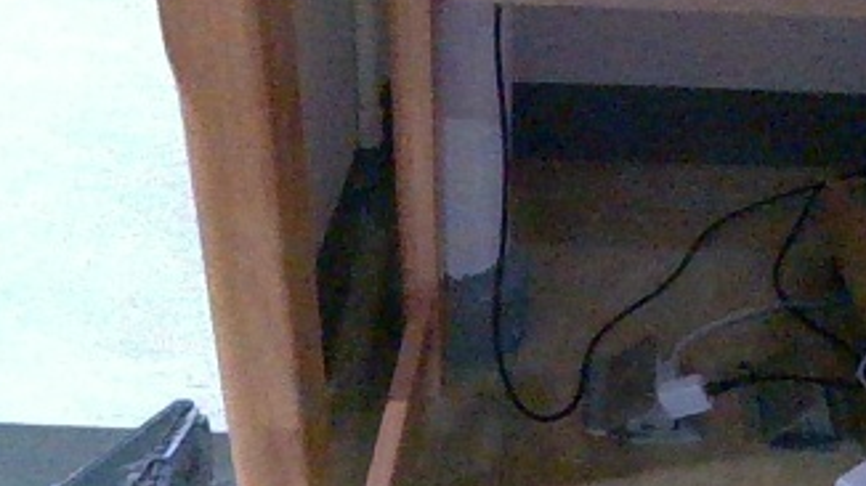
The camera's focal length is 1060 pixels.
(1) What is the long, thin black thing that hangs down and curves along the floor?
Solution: It looks like a black cable.
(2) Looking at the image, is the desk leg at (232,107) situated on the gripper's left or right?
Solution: left
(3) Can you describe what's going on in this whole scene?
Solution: This is a grainy, dim view of the space beneath what looks like wooden furniture, with upright wooden pieces near the middle and left. Cables and a small white block lie on the brownish floor to the right. A very bright, pale area fills the left side, with a dark gripper-like part at the bottom.
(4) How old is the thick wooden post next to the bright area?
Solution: I can't tell its age from the photo.
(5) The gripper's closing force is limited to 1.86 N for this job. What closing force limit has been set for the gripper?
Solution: 1.86 N
